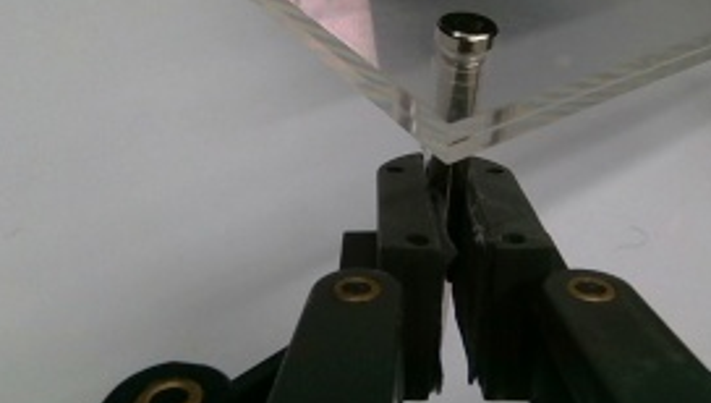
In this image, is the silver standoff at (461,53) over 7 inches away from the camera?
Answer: No
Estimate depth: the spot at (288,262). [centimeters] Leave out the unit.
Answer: 16.6
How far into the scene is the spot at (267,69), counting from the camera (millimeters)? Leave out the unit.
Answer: 208
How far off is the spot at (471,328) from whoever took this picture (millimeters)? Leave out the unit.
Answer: 83
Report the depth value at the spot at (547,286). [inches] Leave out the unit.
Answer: 2.8
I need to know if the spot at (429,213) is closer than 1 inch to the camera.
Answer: No
